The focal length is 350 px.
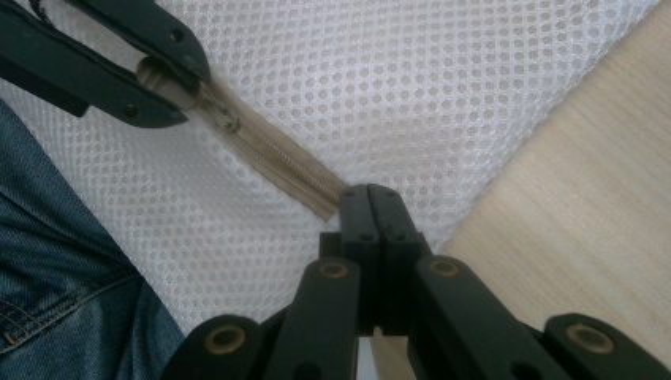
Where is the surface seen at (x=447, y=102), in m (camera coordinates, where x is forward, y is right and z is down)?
(0.109, 0.035, -0.028)

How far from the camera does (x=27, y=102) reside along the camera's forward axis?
14.1cm

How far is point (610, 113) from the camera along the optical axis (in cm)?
10.2

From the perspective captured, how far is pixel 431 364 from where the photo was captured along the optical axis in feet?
0.202

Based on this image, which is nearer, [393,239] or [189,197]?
[393,239]

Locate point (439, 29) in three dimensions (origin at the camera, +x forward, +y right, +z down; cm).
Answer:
(11.2, 3.4, -5.2)

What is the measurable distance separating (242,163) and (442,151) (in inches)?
2.58

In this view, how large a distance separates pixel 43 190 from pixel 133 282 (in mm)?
79

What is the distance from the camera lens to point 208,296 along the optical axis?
0.383 ft

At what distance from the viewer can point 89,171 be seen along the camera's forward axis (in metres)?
0.134

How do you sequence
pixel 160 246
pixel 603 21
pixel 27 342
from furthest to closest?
pixel 27 342
pixel 160 246
pixel 603 21

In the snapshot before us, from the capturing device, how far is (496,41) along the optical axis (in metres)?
0.107

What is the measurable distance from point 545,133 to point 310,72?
0.253 feet

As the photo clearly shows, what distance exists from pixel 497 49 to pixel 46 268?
0.261 m

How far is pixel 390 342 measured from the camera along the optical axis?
0.314ft

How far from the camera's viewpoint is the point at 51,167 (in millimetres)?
211

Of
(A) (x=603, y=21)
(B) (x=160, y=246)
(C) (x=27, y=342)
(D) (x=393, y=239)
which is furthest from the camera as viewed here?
(C) (x=27, y=342)

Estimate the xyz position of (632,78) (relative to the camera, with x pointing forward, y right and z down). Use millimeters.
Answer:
(101, 88, -33)

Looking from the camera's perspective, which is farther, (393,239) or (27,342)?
(27,342)

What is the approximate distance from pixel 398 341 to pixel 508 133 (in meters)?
0.070

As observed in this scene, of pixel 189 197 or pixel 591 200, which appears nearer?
pixel 591 200

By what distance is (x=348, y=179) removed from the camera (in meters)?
0.114

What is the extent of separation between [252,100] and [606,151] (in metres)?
0.113
